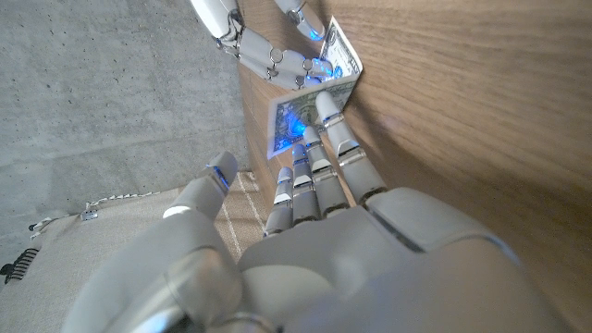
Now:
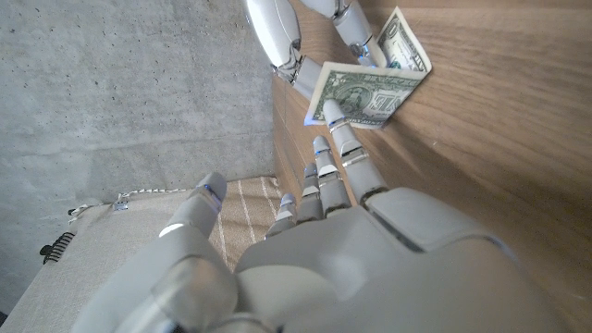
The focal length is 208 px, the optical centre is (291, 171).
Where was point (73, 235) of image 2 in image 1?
[37, 250]
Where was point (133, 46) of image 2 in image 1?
[87, 45]
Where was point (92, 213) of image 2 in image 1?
[57, 225]
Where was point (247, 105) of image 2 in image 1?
[216, 101]
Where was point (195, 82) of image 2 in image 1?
[159, 80]
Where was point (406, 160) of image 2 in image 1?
hidden
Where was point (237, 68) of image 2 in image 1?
[202, 64]
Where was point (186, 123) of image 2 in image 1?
[153, 123]
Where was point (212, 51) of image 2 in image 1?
[174, 47]
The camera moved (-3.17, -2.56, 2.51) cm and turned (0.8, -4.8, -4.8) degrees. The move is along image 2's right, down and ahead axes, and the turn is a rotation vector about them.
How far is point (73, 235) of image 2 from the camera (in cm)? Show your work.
In image 1: (37, 250)
Lens distortion: small, but non-square pixels can throw off triangulation
Depth ≈ 76.8 cm
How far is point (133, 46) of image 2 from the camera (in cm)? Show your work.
In image 1: (87, 45)
Lens distortion: small, but non-square pixels can throw off triangulation
Depth ≈ 64.7 cm
